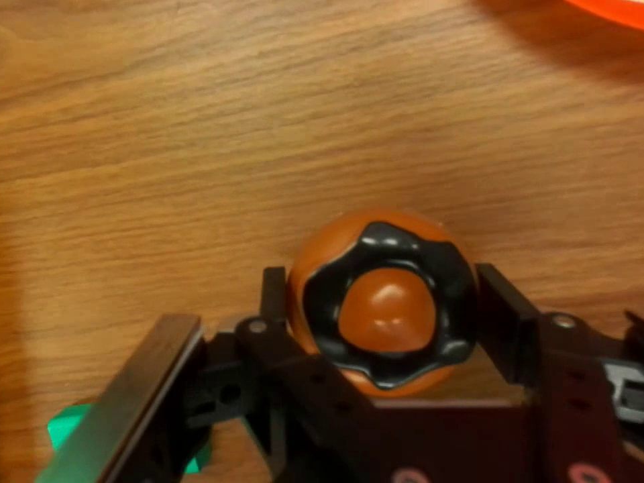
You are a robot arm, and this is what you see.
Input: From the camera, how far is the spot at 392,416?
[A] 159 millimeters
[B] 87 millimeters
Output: [B]
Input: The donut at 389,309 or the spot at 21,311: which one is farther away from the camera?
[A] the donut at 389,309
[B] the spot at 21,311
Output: [B]
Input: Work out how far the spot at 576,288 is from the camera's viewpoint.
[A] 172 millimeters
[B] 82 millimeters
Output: [A]
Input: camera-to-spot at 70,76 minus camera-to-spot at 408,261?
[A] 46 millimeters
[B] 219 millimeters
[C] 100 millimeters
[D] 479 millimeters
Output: [A]
